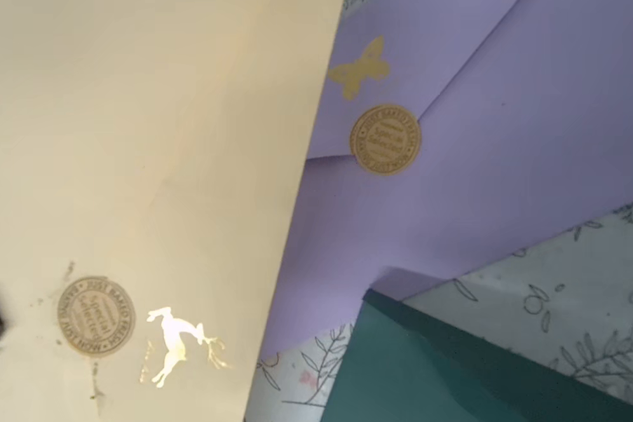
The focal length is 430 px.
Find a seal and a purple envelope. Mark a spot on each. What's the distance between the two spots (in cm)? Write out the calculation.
Seal: at (96, 314), depth ≈ 13.8 cm
Purple envelope: at (592, 63), depth ≈ 14.3 cm
Offset across the image ≈ 18.2 cm
Depth offset = 14.3 - 13.8 = 0.5 cm
Total distance = sqrt(offset across the image^2 + depth offset^2) = sqrt(18.2^2 + 0.5^2) = 18.2 cm
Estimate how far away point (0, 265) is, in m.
0.135
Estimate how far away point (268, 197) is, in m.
0.130
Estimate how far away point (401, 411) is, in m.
0.166
